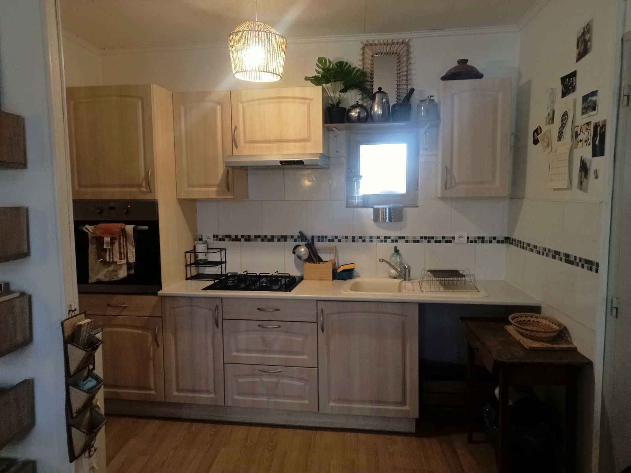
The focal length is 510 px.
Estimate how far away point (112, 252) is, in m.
3.162
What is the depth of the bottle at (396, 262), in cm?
349.9
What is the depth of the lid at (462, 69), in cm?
321.7
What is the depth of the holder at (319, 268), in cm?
357.7
